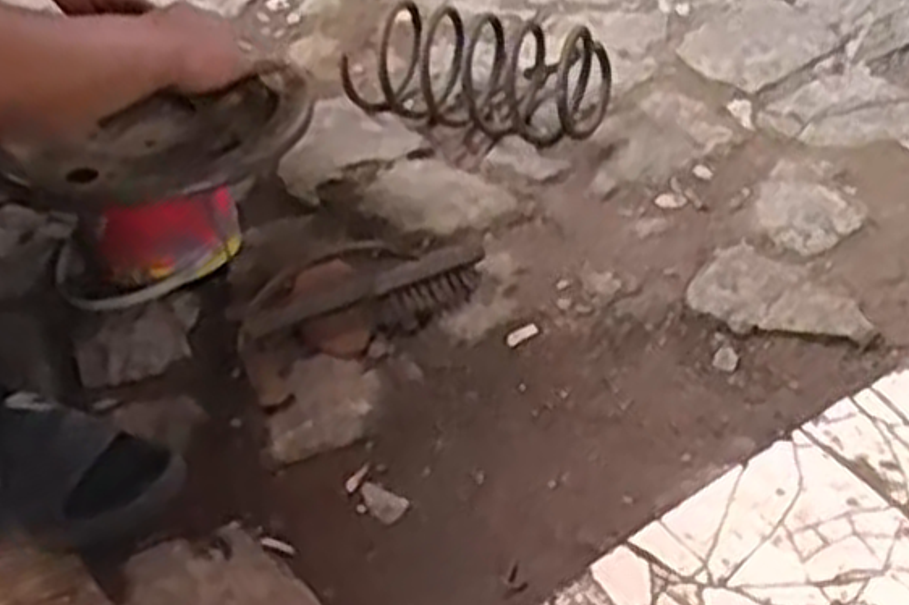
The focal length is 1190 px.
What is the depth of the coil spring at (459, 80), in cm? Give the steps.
Edge pixels: (340, 58), (610, 99)
Physical size: about 33.0 cm
Size in the image = sqrt((610 - 340)^2 + (99 - 58)^2) = 273 px
Depth = focal length * physical size / size in the image = 1190 * 33.0 / 273 = 143.8 cm
